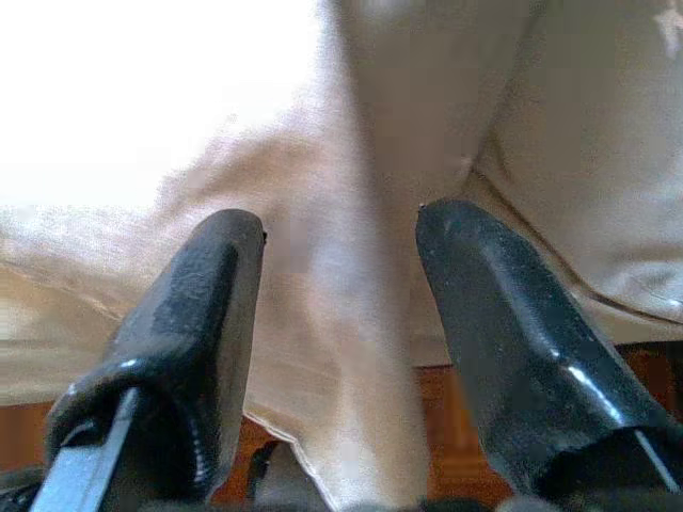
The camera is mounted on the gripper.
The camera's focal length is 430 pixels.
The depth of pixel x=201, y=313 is 6.1 centimetres.
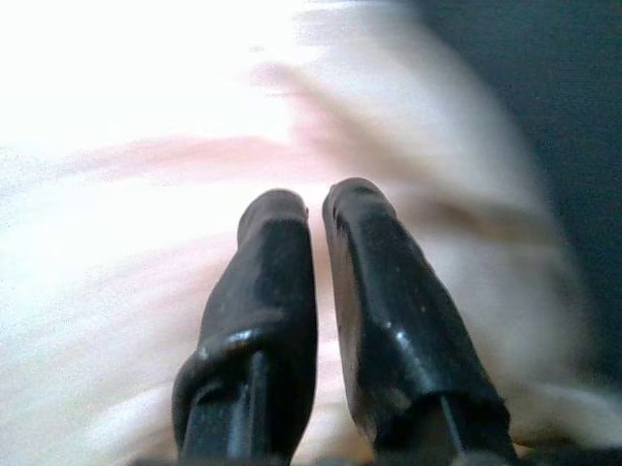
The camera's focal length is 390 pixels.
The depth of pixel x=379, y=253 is 6.4 centimetres.
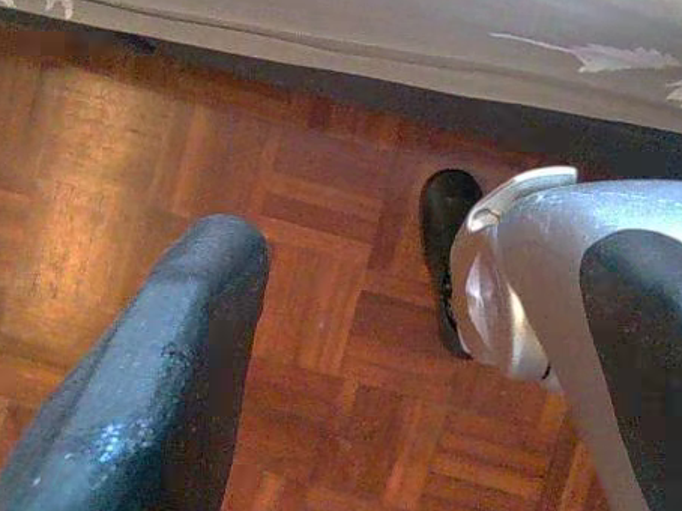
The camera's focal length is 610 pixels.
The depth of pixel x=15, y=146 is 69.4 centimetres.
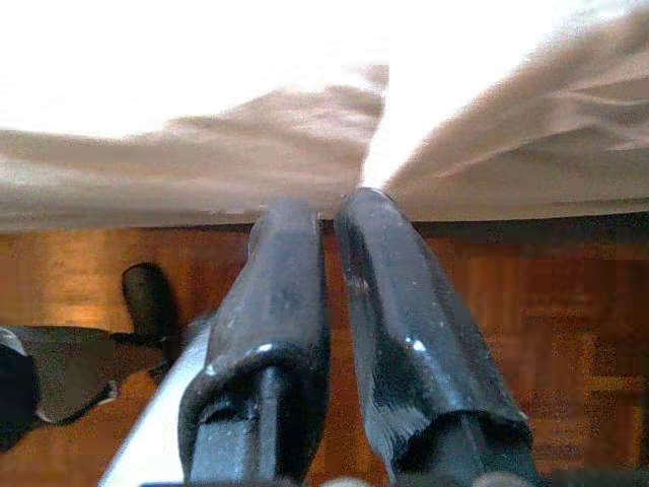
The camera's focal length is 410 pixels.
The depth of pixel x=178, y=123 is 19.4 centimetres.
